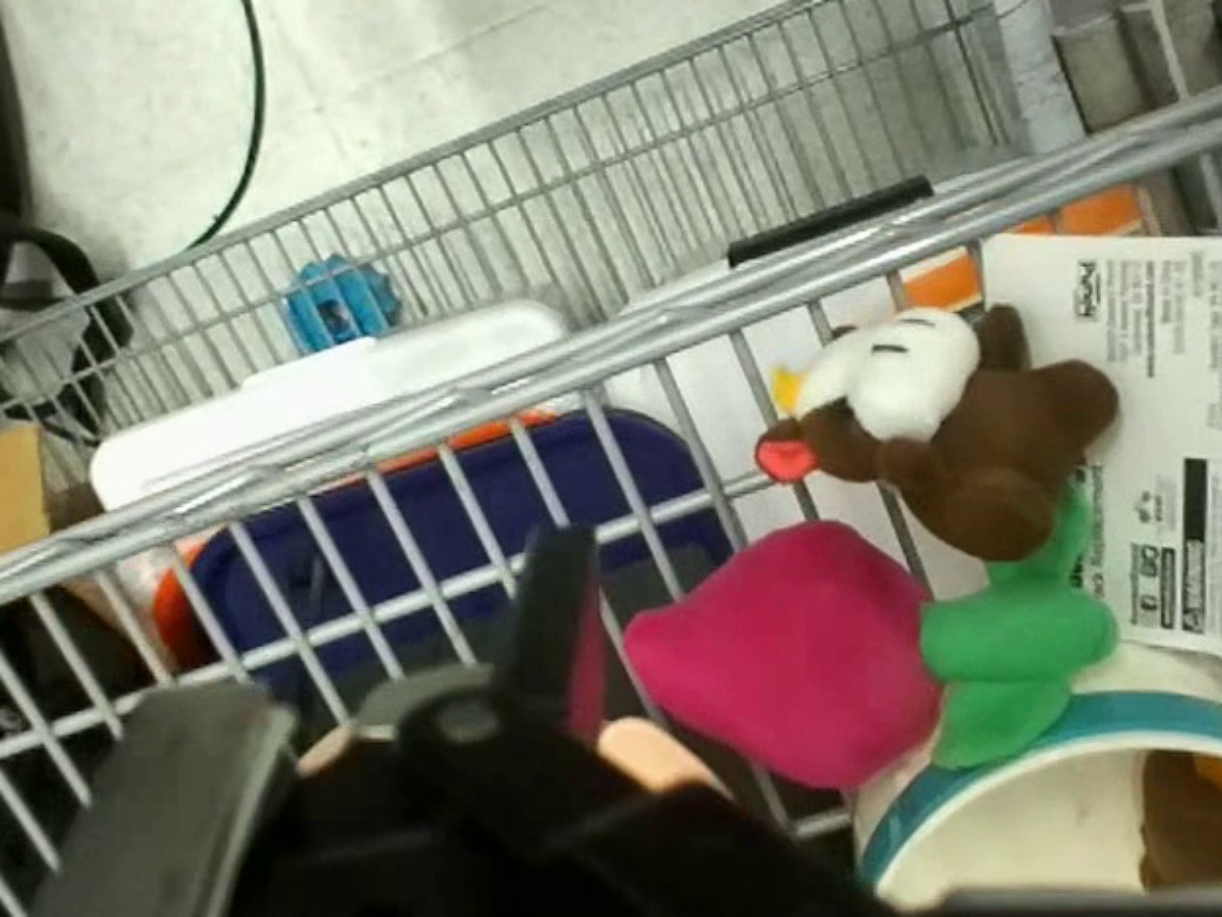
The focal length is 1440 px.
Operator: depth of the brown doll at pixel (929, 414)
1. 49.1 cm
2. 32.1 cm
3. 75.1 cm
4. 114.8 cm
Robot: 2
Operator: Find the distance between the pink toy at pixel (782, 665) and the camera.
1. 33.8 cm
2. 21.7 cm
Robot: 1
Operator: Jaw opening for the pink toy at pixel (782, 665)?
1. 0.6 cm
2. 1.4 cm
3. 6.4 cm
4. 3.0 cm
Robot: 3
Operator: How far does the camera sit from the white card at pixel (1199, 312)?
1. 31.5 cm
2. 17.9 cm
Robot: 1
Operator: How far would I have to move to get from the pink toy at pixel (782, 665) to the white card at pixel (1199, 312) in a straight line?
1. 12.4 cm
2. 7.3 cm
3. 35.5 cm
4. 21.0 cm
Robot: 1
